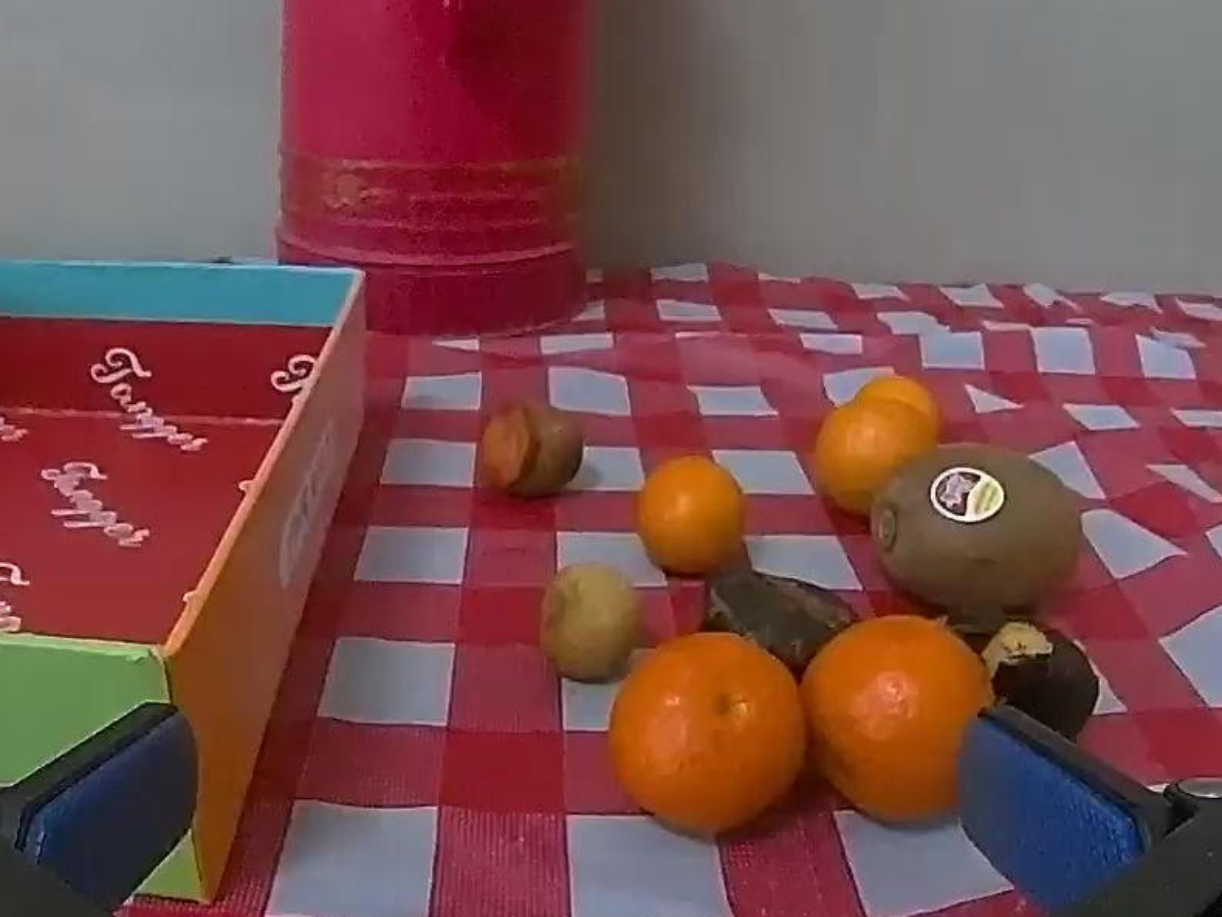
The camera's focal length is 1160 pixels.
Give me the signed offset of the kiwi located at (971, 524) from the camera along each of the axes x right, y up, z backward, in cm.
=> (10.0, -2.2, -28.4)
